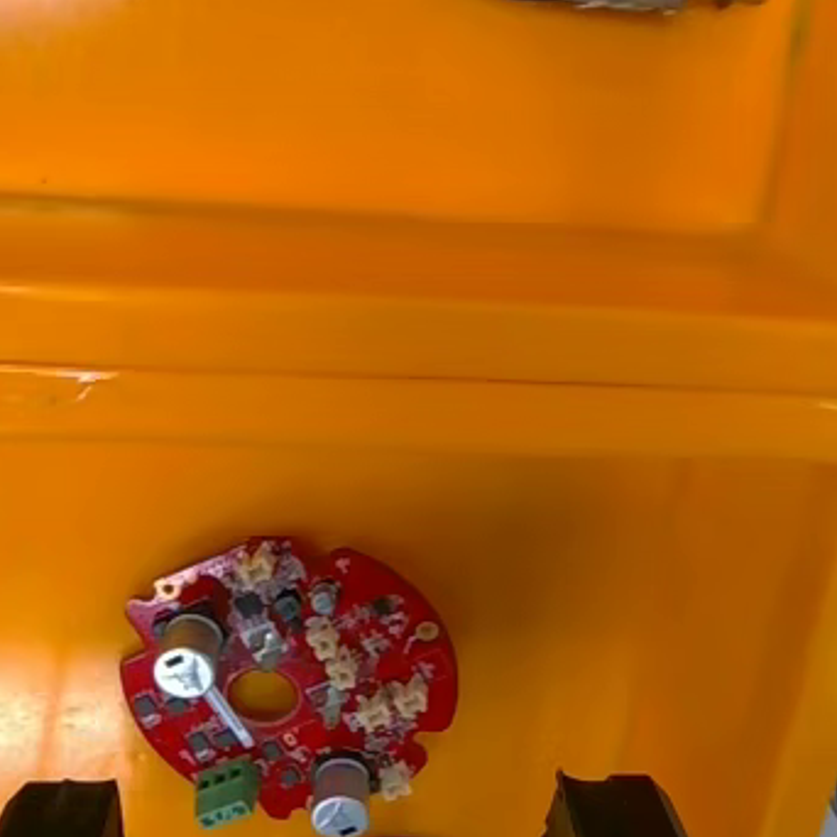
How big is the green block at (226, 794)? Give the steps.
Real size ≈ 1.7 cm
Edge pixels: (197, 794), (258, 794)
Apparent size = 258 - 197 = 61 px
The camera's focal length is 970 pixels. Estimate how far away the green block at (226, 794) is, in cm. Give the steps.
Distance = focal length * real size / apparent size = 970 * 1.7 / 61 = 27.0 cm
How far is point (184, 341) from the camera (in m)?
0.173
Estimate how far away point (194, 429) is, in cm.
17.8
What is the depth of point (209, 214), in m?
0.226
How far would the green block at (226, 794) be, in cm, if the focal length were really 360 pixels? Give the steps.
Distance = focal length * real size / apparent size = 360 * 1.7 / 61 = 10.0 cm
